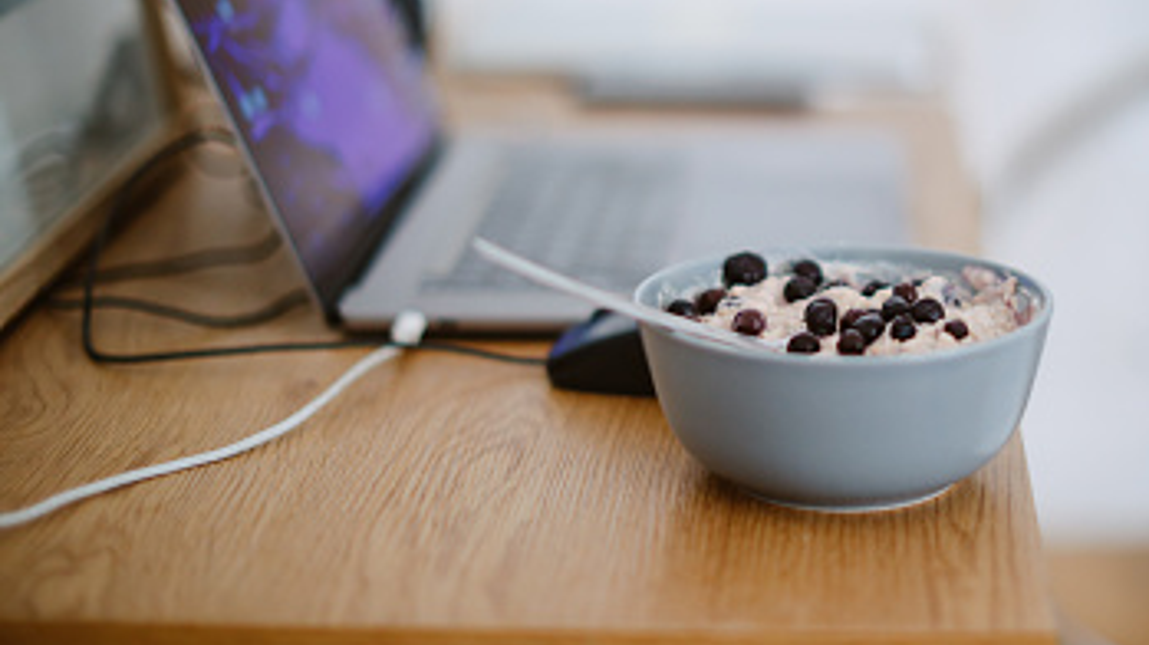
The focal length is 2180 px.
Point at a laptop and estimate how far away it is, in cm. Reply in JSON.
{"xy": [386, 113], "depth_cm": 112.7}
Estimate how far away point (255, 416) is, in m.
0.907
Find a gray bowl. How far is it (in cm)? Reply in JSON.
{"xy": [844, 396], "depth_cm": 80.1}
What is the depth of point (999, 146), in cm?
174.5
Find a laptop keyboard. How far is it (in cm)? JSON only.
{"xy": [577, 218], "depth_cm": 110.7}
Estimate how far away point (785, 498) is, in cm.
83.6
